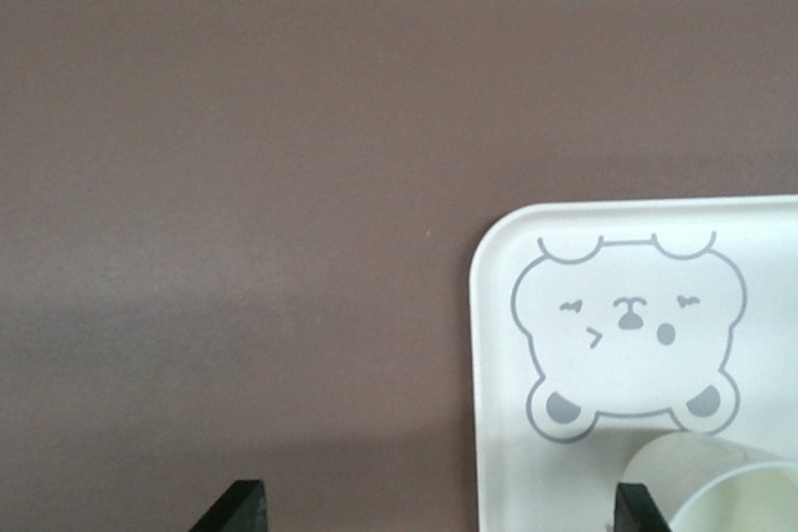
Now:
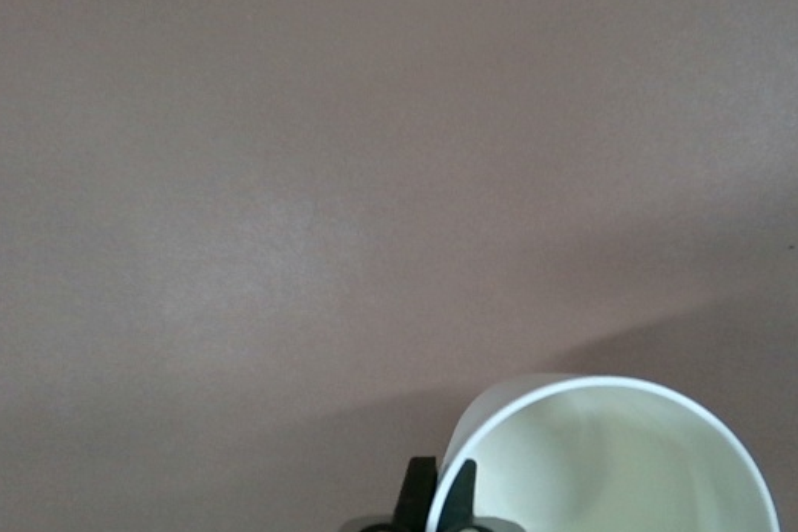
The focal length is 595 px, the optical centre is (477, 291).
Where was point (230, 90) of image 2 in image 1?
out of view
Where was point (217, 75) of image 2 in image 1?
out of view
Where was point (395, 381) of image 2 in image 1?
out of view
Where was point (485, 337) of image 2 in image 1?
out of view
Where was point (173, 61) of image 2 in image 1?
out of view
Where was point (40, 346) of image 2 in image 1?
out of view
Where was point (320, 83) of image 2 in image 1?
out of view
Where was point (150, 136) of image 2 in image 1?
out of view
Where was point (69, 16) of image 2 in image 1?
out of view
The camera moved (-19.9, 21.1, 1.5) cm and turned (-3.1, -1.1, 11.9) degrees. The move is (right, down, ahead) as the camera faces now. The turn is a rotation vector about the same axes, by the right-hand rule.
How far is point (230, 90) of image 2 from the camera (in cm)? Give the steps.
Same point in image 1: out of view, so can't triangulate
Estimated depth ≈ 26.0 cm
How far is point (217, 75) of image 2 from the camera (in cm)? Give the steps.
Same point in image 1: out of view, so can't triangulate
Estimated depth ≈ 25.9 cm
